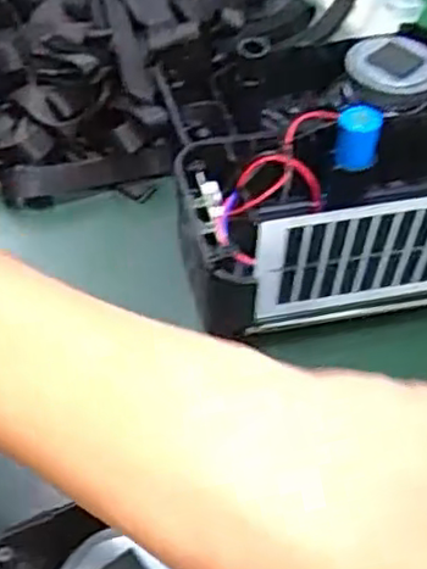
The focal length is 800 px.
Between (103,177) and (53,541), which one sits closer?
(53,541)

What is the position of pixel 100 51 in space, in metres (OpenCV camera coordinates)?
(-0.066, -0.135, 0.482)

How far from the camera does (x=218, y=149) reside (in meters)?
0.416

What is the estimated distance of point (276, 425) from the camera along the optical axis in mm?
183

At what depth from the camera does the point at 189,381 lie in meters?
0.193

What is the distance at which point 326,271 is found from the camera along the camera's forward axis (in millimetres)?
365

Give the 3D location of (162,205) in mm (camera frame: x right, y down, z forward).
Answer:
(-29, -45, 471)

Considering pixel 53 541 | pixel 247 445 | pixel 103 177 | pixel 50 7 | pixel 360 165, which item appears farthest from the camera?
pixel 50 7

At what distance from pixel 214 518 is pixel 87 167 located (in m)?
0.310

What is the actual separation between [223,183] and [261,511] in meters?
0.244

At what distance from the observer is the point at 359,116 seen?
1.267ft

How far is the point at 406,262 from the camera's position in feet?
1.231

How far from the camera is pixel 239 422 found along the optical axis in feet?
0.598

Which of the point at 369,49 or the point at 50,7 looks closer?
the point at 369,49

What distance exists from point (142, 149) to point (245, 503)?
317mm

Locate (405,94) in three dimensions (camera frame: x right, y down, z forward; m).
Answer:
(0.108, -0.106, 0.463)

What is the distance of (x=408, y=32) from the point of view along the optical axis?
1.652 feet

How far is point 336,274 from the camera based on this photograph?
36.8 cm

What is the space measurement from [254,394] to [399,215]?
7.33 inches

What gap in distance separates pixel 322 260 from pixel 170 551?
0.635ft

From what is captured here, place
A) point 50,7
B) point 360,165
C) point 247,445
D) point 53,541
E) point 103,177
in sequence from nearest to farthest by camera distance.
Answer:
point 247,445
point 53,541
point 360,165
point 103,177
point 50,7

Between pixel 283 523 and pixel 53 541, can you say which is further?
pixel 53 541

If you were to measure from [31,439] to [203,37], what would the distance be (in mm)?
336
